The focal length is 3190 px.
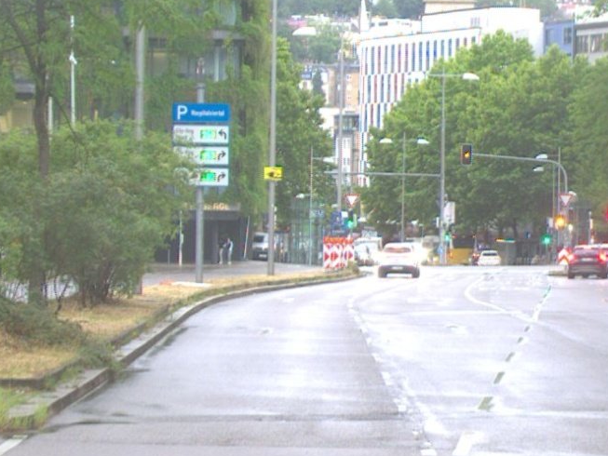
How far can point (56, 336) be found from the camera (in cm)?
3809

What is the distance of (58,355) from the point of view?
3485cm

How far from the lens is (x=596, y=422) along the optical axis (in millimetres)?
27472

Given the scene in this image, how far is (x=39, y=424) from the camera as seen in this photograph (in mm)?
27572

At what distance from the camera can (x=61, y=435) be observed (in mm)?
26436
